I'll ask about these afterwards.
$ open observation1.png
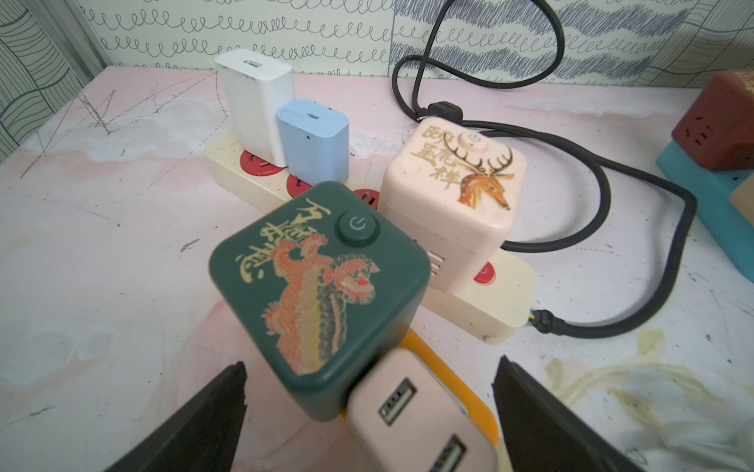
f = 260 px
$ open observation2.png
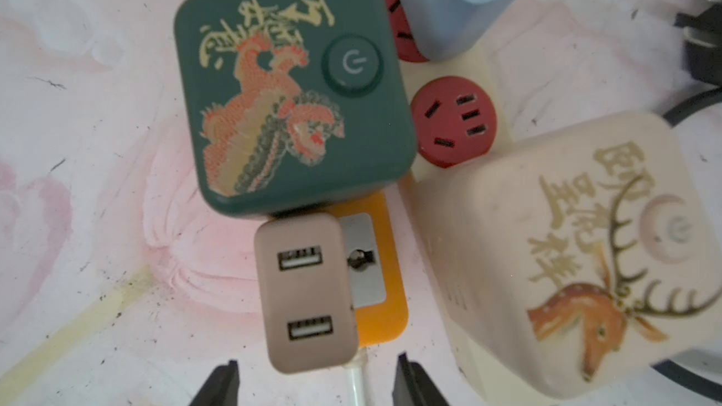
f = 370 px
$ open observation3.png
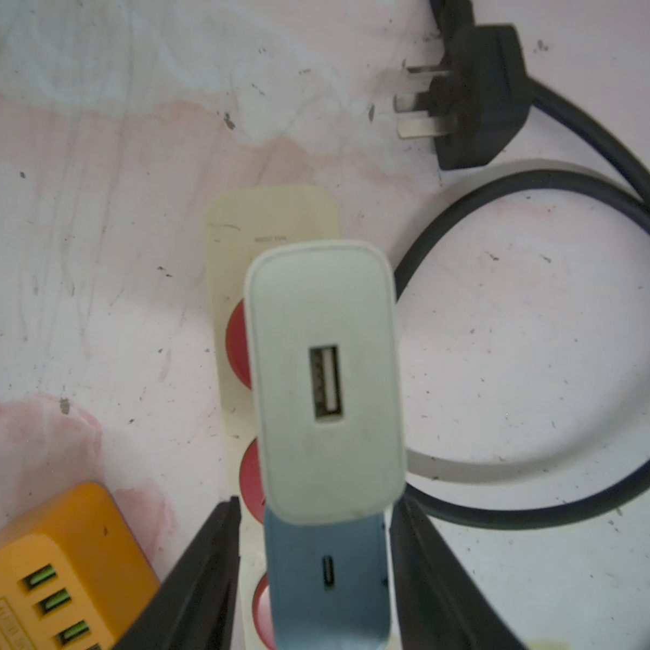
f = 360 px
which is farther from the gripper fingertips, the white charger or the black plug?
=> black plug
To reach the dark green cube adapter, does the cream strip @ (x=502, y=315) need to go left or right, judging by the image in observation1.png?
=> left
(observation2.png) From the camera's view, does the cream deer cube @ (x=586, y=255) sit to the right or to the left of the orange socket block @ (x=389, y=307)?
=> right
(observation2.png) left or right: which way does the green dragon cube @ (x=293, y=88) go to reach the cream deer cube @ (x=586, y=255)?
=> right
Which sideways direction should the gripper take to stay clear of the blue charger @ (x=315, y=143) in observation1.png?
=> right
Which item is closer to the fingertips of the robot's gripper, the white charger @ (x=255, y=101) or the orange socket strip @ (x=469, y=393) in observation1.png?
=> orange socket strip
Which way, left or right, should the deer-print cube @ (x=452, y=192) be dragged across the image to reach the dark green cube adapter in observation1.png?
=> left
